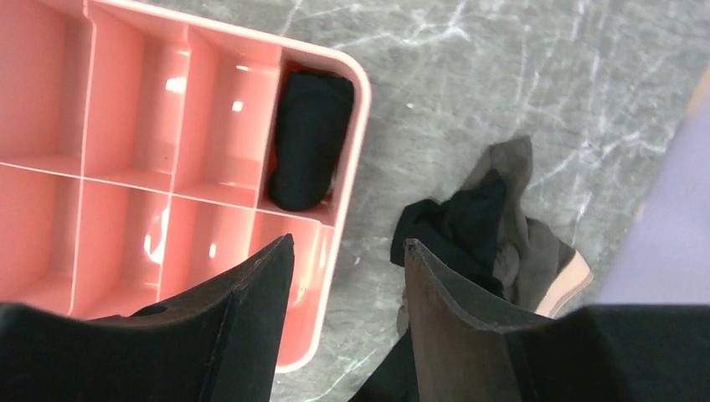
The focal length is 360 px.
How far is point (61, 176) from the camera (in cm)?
30.9
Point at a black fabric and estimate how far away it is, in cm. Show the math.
Position in the image: (314, 112)
Endpoints: (289, 210), (323, 74)
Size in the image = √((323 - 289)² + (210 - 74)²) = 140 px
Real size ≈ 10.3 cm
Depth = focal length · real size / size in the image = 360 · 10.3 / 140 = 26.5 cm
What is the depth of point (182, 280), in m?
0.330
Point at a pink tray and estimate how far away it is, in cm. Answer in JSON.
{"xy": [141, 84], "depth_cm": 30.0}
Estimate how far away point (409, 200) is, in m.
0.346
